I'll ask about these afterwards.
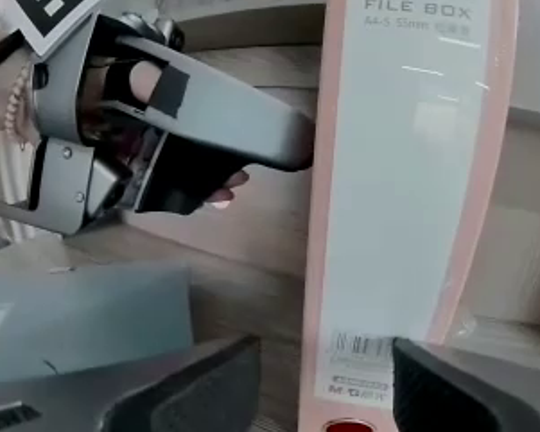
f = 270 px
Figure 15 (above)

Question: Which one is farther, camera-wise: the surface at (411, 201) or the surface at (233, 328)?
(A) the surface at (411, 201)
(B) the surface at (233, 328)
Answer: (B) the surface at (233, 328)

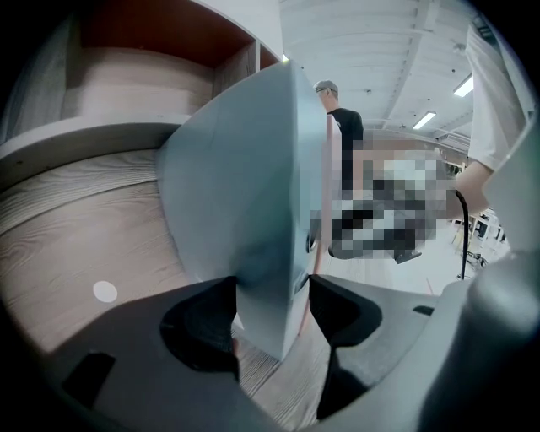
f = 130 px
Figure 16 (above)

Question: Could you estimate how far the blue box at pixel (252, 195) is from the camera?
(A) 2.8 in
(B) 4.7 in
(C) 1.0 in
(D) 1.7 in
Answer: (A) 2.8 in

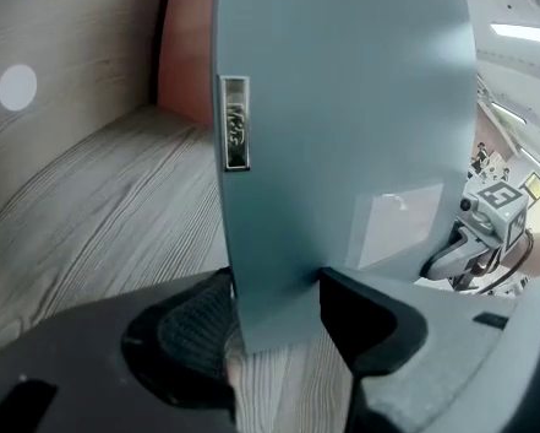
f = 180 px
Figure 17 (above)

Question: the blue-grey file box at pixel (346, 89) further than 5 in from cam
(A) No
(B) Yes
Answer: (A) No

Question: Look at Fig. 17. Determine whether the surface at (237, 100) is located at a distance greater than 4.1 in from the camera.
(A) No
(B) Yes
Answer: (A) No

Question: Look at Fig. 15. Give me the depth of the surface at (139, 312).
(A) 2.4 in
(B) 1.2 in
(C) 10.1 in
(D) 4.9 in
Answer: (C) 10.1 in

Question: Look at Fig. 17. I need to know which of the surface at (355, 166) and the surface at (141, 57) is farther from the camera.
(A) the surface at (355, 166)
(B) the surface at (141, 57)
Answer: (B) the surface at (141, 57)

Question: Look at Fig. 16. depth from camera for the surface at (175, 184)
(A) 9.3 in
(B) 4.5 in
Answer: (B) 4.5 in

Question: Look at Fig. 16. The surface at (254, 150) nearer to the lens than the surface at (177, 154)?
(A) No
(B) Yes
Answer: (B) Yes

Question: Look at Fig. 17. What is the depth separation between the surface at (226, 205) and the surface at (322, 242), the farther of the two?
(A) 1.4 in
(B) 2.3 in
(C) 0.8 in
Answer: (C) 0.8 in

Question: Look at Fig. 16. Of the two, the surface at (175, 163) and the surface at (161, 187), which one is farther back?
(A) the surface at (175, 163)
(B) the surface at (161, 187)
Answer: (B) the surface at (161, 187)

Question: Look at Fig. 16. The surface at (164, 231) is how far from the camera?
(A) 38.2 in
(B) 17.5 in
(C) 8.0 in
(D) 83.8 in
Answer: (C) 8.0 in

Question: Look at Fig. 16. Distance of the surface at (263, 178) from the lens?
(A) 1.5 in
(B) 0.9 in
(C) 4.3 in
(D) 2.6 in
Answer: (D) 2.6 in

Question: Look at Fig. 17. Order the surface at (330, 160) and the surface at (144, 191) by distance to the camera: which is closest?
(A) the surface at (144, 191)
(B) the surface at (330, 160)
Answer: (B) the surface at (330, 160)

